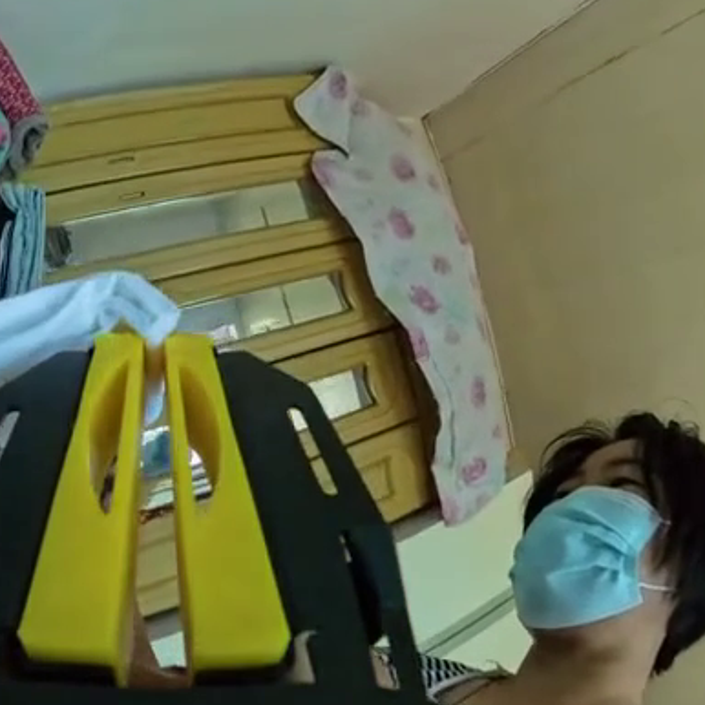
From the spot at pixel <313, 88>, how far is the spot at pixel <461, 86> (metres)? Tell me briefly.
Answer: Estimated: 1.37m.
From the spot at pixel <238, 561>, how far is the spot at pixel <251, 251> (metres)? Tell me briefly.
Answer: Estimated: 2.00m.
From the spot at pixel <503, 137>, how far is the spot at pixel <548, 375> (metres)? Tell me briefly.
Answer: Estimated: 1.41m.
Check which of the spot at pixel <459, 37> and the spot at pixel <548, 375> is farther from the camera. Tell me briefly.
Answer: The spot at pixel <548, 375> is further away.
